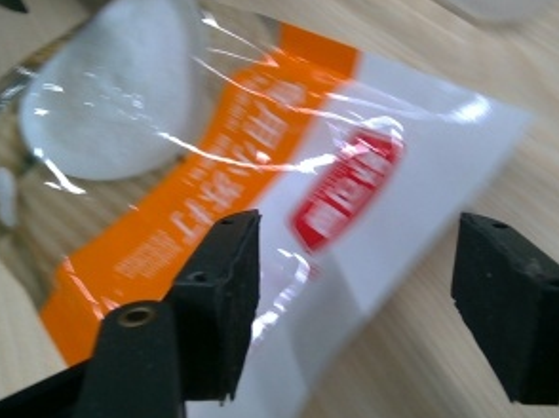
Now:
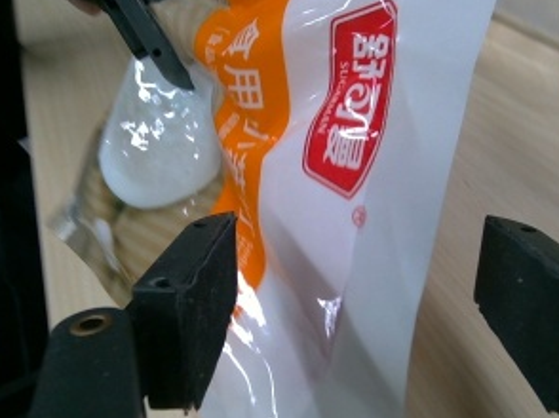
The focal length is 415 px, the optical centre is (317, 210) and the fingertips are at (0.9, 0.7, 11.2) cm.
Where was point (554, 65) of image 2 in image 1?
[468, 37]
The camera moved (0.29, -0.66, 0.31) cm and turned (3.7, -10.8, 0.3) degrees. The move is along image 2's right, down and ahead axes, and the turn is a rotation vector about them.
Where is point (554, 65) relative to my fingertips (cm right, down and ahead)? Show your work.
Same point in image 1: (468, 37)
Lens distortion: small
With the camera's turn undone = (468, 37) rotated by (-3.7, 10.8, -0.3) degrees = (558, 52)
Disparity in y = 52 - 65 = -13 px
Pixels from centre = 52 - 210 = -158 px
Depth = (focal length * move down - pixels from centre * move ahead) / disparity = (415 * (-0.66) - (-158) * 0.31) / (-13) = (-273.9 - (-48.98)) / (-13) = -224.92 / (-13) = 17.3 cm
Right of the camera = (x - centre x) * depth / focal length = (554 - 317) * 17.3 / 415 = 9.9 cm
Down from the camera = (y - centre y) * depth / focal length = (65 - 210) * 17.3 / 415 = -6.0 cm
From the fingertips = (right, down, depth) - fingertips = (9.9, -6.0, 17.3) - (0.9, 0.7, 11.2) = (9.0, -6.7, 6.1) cm
Between the fingers? no
